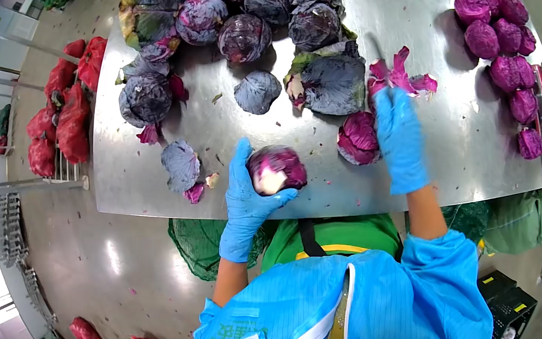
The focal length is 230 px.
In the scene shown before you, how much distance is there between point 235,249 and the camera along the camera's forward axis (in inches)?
13.81

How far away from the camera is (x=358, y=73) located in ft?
1.279

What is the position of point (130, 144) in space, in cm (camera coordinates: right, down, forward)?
(-40.0, -7.1, 54.7)

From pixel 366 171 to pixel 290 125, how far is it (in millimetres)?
199

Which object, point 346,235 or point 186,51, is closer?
point 346,235

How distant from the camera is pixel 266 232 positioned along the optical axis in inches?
24.77

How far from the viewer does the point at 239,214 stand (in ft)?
1.178

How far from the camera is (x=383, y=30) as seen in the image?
42.2 cm

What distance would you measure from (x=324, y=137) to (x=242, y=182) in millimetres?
202

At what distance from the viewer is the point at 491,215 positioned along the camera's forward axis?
2.177 feet

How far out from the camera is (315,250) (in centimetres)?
38.5

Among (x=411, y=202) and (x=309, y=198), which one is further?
(x=309, y=198)

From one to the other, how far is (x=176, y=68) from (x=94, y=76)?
0.992 m

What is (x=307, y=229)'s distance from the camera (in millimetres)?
457

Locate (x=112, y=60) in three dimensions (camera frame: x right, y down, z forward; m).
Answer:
(-0.560, -0.373, 0.568)

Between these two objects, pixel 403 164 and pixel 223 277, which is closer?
pixel 403 164

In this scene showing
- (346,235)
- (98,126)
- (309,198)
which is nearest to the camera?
(346,235)

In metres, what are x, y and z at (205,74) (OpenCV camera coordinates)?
(-0.163, -0.232, 0.504)

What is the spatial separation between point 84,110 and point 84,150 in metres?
0.352

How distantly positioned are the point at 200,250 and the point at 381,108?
2.286ft

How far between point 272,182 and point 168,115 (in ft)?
1.162

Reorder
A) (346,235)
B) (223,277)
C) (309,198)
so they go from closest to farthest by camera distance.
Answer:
(223,277) → (346,235) → (309,198)

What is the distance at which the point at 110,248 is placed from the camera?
1541mm
